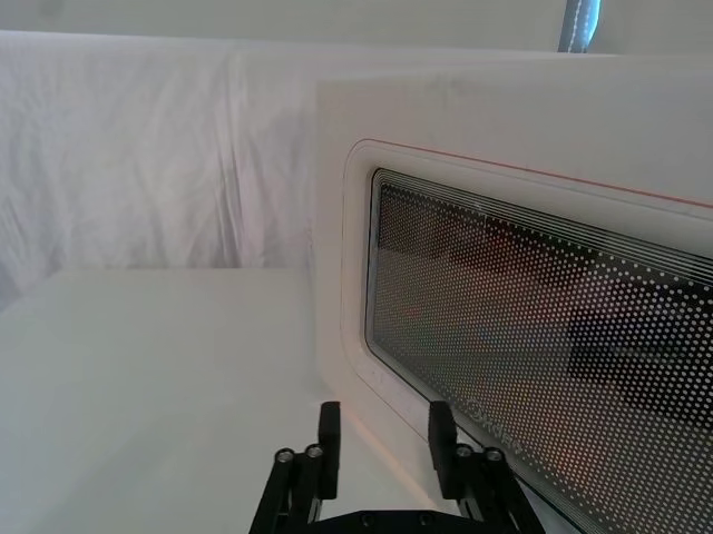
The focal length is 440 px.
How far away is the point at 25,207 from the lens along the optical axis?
632 millimetres

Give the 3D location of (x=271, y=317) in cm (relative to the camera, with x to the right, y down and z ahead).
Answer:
(-10.0, 5.6, 50.1)

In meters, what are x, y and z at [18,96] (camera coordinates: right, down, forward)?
(-0.452, -0.228, 0.579)

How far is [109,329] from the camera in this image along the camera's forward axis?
0.466 metres

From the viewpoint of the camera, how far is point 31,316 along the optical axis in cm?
48.7

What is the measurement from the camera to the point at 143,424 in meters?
0.339

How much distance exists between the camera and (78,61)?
0.572m

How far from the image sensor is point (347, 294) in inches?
12.01

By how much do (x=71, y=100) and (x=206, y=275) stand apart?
0.966ft

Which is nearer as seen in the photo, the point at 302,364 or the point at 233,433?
the point at 233,433

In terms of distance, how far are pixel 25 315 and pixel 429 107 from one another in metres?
0.512

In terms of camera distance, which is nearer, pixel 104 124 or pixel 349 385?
pixel 349 385

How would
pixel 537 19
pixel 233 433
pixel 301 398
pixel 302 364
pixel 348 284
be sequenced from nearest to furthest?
pixel 348 284 → pixel 233 433 → pixel 301 398 → pixel 302 364 → pixel 537 19

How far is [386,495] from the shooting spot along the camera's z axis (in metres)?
0.282

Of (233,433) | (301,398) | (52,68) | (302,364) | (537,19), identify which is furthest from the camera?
(537,19)

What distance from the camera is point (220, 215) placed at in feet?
2.171

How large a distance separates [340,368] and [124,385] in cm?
19.9

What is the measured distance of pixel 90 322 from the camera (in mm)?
480

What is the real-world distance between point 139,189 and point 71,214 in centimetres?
10.8

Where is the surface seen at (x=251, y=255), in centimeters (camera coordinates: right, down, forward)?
(-16.9, -2.0, 68.9)

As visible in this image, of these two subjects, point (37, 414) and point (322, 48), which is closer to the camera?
point (37, 414)

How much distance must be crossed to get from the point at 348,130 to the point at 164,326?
330mm

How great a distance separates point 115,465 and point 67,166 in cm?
48.7
